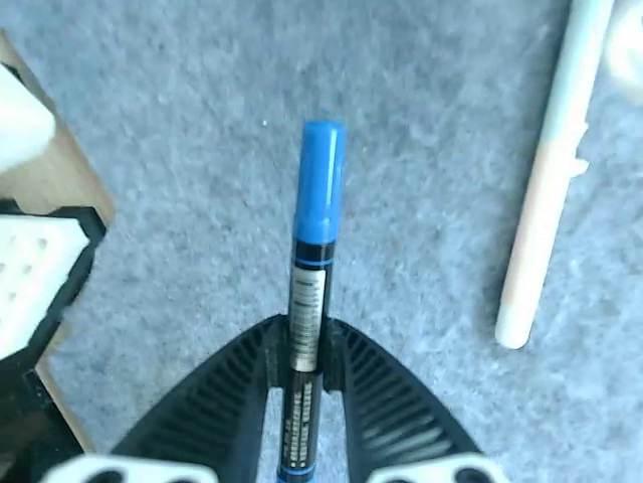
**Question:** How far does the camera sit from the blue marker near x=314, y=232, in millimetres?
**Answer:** 108

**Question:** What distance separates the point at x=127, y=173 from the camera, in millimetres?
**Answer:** 160

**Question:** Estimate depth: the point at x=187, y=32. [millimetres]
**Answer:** 154

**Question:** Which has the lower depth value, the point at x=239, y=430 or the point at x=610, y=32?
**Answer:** point at x=239, y=430

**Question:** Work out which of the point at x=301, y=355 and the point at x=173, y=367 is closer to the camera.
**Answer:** point at x=301, y=355

